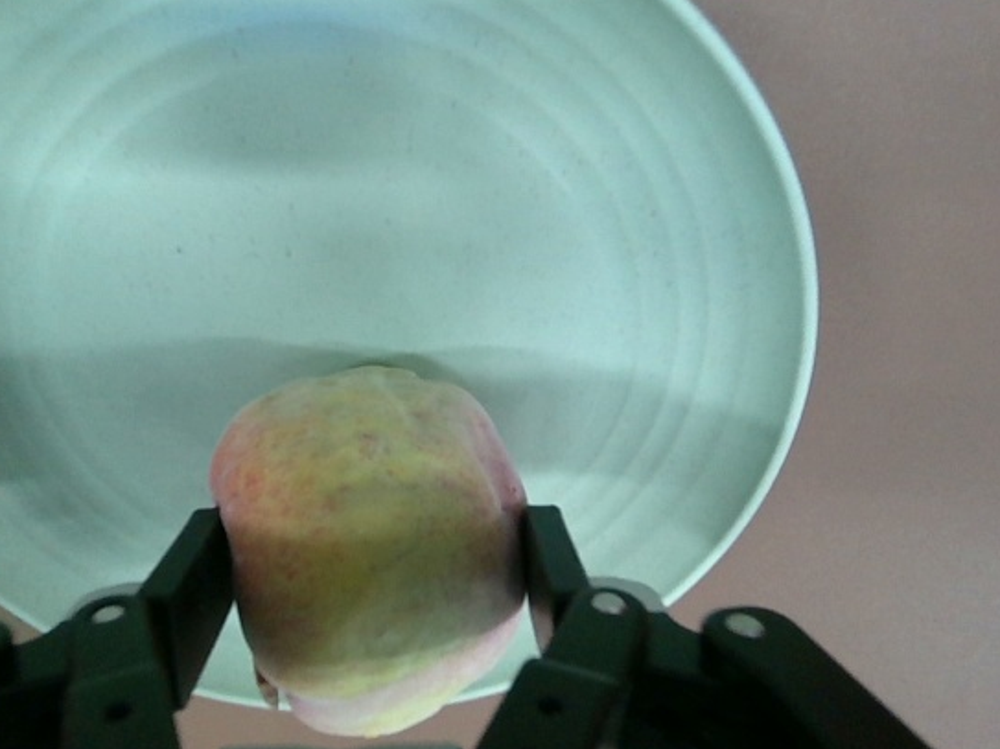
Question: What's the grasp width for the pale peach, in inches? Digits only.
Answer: 2.2

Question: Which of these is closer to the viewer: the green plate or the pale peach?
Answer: pale peach

